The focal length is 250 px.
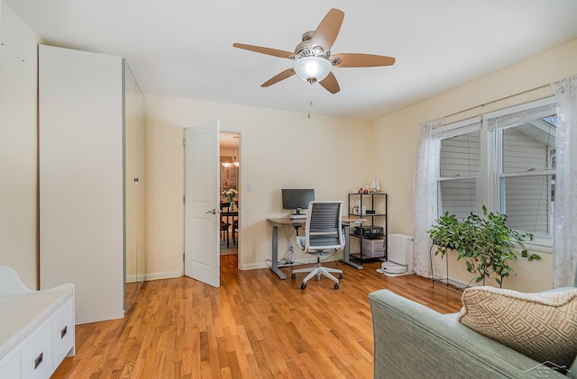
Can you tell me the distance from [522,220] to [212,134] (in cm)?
355

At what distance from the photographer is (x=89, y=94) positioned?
2.18m

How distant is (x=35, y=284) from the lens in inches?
80.2

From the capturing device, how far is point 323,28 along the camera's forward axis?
1517mm

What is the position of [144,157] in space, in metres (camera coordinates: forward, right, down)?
(3.26, -1.85, -0.42)

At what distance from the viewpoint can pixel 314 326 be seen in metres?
2.14

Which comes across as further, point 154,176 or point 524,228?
point 154,176

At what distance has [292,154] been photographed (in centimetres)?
407

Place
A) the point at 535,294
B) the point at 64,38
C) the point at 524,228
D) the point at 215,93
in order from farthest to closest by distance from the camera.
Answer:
1. the point at 215,93
2. the point at 524,228
3. the point at 64,38
4. the point at 535,294

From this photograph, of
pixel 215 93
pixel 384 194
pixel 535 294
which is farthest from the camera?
pixel 384 194

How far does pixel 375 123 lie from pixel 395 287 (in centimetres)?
283

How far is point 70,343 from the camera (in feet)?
5.63

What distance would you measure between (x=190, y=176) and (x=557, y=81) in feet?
12.9

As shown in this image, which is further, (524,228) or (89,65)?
(524,228)

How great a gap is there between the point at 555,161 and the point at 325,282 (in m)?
2.57

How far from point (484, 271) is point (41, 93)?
429 centimetres

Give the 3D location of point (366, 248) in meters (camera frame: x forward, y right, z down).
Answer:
(4.16, 1.28, 0.98)

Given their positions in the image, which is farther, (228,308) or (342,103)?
(342,103)

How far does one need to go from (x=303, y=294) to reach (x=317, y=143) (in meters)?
2.43

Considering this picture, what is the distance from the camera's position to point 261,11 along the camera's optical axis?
1.80m

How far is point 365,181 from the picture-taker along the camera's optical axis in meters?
4.55

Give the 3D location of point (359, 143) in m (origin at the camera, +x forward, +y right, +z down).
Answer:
(4.52, 1.26, -0.82)

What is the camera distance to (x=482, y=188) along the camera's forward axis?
2887 millimetres
